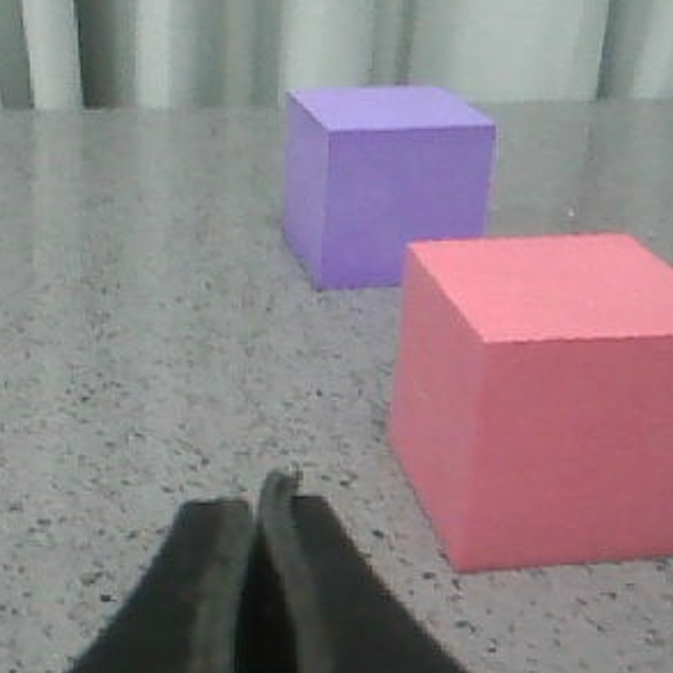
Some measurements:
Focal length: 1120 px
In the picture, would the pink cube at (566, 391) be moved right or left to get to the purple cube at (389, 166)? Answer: left
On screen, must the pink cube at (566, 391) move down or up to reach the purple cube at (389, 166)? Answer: up
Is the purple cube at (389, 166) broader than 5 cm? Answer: yes
